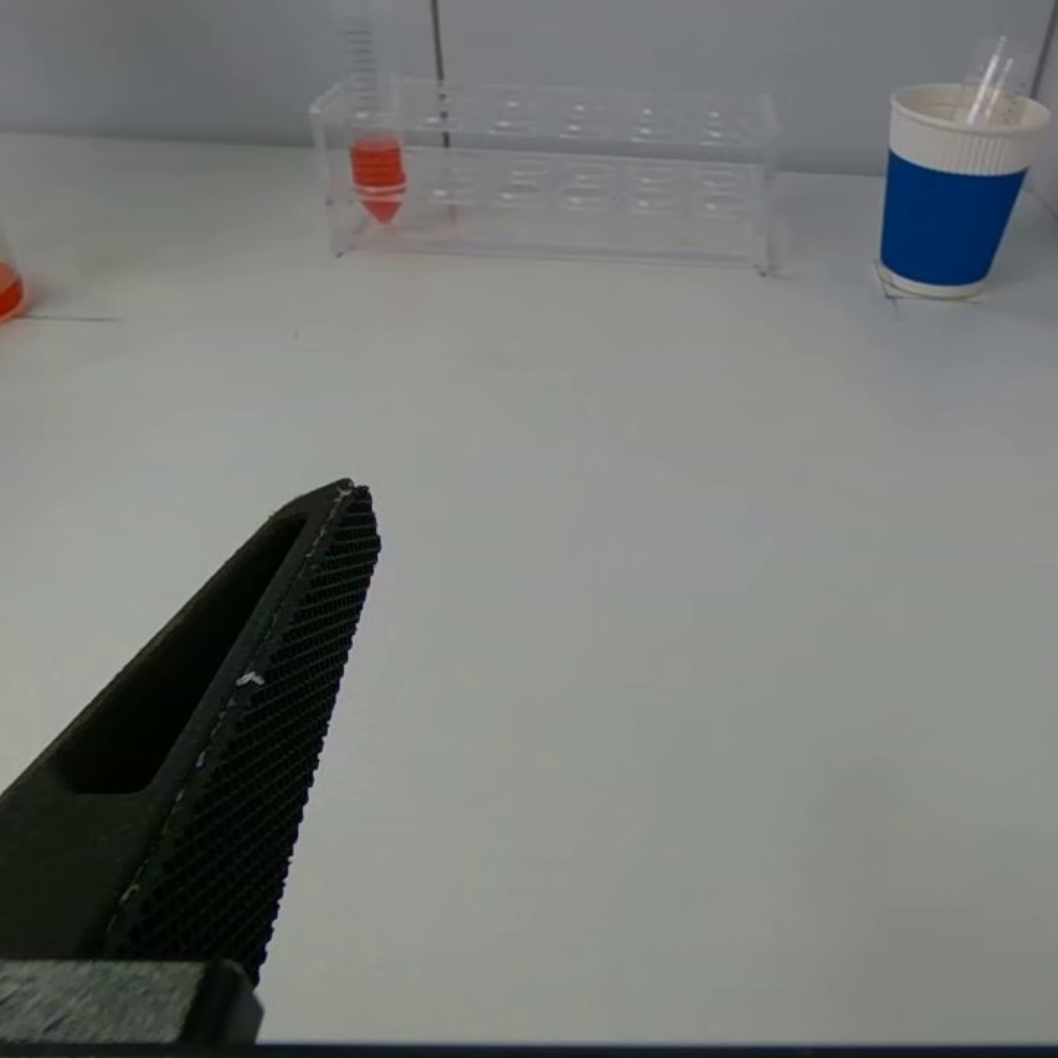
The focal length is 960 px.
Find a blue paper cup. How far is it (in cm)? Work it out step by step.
Pixel: (957, 163)
Endpoints: (955, 297), (969, 126)
Apparent span = √((969 - 955)² + (297 - 126)²) = 172 px
Actual span ≈ 8.7 cm
Distance from the camera = focal length · actual span / apparent span = 960 · 8.7 / 172 = 48.6 cm
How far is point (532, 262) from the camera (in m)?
0.515
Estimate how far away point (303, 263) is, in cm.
50.0
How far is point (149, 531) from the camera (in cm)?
32.9
